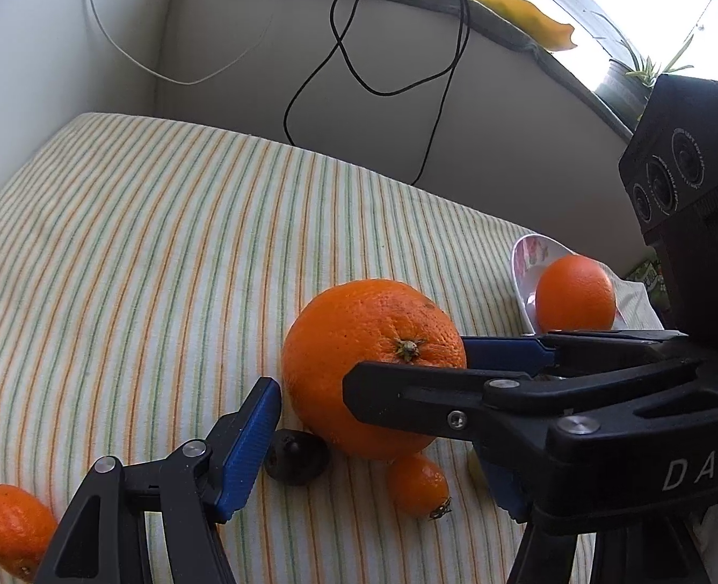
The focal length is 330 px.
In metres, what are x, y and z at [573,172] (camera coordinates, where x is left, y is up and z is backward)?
(-0.394, 0.224, -0.487)

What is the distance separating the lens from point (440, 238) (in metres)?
0.246

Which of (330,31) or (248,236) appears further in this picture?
(330,31)

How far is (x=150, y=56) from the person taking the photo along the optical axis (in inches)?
10.88

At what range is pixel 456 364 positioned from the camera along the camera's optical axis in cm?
11.3

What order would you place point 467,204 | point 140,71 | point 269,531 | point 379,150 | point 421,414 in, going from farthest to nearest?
point 467,204 > point 379,150 > point 140,71 > point 269,531 > point 421,414

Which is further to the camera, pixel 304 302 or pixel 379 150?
pixel 379 150

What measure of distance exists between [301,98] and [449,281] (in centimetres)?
33.4

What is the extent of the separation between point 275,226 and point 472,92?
376mm

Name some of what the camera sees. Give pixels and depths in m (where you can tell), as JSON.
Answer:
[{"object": "dark fruit", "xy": [296, 457], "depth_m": 0.108}, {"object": "black cable", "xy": [431, 77]}]

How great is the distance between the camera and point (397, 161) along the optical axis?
1.584 ft

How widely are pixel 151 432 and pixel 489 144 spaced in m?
0.538

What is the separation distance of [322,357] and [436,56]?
0.418m

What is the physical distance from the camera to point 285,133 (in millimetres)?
428

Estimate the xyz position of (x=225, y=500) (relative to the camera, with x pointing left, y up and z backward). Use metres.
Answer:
(0.031, -0.048, -0.061)

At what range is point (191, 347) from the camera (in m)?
0.131

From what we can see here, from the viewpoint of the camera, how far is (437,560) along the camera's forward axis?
4.30 inches

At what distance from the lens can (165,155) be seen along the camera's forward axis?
0.189m
